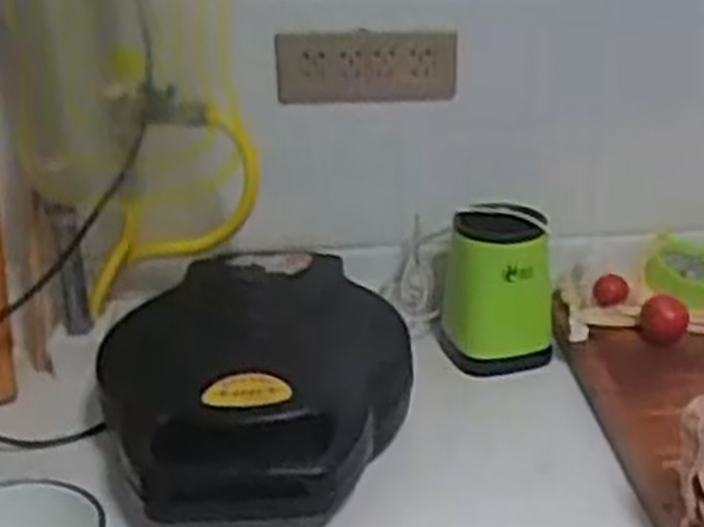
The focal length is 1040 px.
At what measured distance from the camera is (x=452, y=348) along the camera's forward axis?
1207mm

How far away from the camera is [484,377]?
1208mm

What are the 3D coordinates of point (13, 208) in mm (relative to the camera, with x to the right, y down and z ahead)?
(-354, -58, 1125)

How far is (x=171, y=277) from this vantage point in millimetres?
1204

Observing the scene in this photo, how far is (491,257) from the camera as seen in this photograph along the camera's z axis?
1.141 meters

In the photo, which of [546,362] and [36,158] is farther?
[546,362]

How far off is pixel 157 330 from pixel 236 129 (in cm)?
23.7

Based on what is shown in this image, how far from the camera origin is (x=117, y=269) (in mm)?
1190

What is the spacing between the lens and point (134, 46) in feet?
3.494

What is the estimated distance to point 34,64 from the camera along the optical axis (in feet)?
3.512

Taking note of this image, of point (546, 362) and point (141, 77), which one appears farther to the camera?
point (546, 362)

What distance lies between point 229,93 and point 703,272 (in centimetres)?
66.9

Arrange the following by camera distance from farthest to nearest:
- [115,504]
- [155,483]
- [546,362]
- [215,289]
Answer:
[546,362]
[215,289]
[115,504]
[155,483]

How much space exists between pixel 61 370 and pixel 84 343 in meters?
0.042

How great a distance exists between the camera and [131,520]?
96.3 centimetres

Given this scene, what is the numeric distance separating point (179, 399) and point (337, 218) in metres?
0.382

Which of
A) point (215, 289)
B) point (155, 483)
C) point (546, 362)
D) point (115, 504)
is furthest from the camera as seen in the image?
point (546, 362)

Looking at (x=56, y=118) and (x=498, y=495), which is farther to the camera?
(x=56, y=118)

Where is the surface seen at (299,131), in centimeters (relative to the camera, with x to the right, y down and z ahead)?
(-5.9, -15.1, 119.9)

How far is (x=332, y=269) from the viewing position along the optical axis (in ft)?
3.943

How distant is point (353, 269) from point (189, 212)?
23.4 centimetres

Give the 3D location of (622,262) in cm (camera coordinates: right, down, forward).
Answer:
(35.4, -0.2, 134.5)

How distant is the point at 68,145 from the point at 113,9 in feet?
0.490
